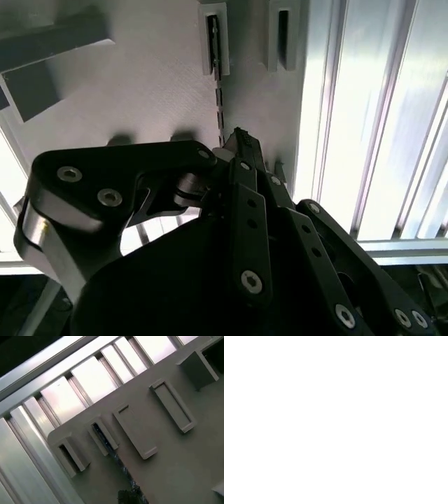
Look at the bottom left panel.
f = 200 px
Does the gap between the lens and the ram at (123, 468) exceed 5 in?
yes
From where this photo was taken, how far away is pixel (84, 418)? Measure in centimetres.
20.4 cm from the camera.
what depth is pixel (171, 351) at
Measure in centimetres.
About 21.0 cm.
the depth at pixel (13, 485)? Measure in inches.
8.1 in.
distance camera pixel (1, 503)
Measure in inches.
The depth is 8.1 in.
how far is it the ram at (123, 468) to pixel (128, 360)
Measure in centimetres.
Close to 11.4 cm.
